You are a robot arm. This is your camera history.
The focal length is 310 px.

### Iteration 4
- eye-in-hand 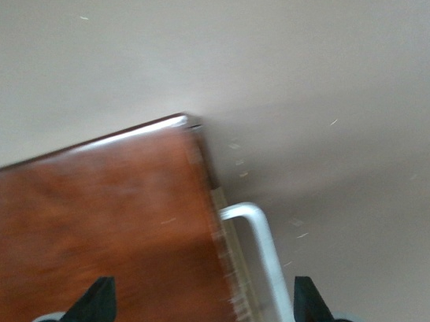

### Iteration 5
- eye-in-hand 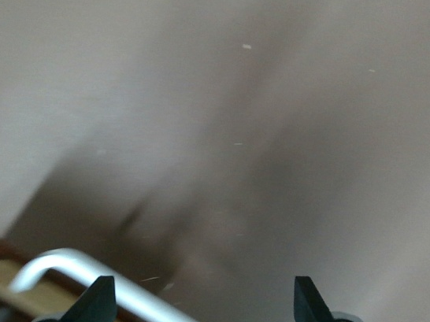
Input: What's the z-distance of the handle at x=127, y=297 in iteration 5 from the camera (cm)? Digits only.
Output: 25.7
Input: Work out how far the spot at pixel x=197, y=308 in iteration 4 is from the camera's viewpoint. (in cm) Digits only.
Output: 22.7
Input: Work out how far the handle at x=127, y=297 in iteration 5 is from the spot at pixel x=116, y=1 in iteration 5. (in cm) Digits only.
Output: 28.2
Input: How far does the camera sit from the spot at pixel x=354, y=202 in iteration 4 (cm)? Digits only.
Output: 43.2
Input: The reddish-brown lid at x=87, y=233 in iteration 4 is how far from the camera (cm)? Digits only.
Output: 21.9
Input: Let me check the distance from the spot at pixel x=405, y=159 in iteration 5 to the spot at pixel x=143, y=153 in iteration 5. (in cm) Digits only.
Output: 31.2
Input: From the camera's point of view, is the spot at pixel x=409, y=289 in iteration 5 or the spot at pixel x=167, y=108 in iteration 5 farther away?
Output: spot at pixel x=409, y=289 in iteration 5
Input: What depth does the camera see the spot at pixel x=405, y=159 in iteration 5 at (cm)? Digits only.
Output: 36.6
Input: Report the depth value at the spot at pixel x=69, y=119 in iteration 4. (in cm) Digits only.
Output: 41.6
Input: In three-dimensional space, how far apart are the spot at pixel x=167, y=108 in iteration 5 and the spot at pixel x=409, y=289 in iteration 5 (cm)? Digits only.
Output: 38.5
